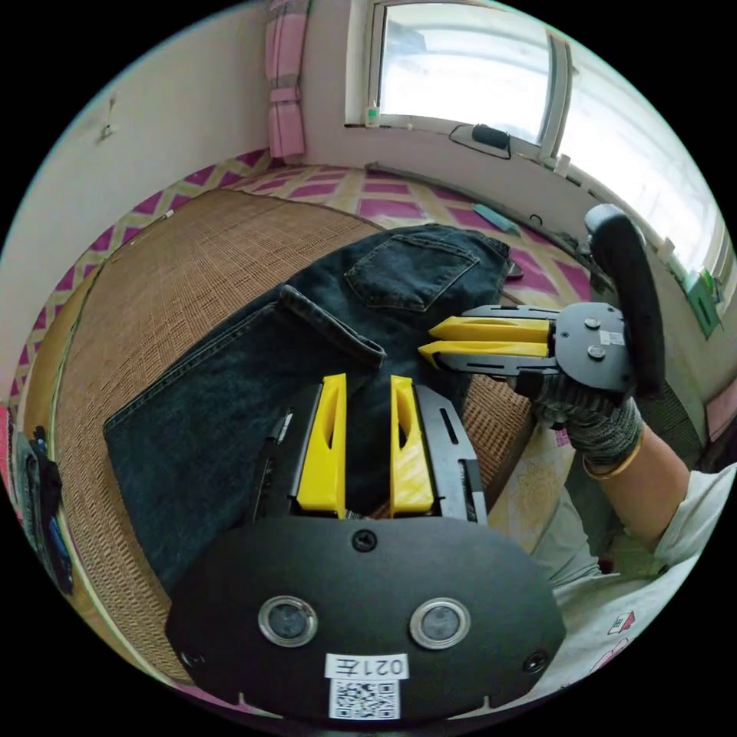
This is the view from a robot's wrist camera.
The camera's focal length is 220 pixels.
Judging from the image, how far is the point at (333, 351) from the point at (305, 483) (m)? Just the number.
0.133
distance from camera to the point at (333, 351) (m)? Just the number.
0.187
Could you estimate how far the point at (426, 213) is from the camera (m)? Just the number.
0.432
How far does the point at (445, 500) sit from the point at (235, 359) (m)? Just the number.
0.199
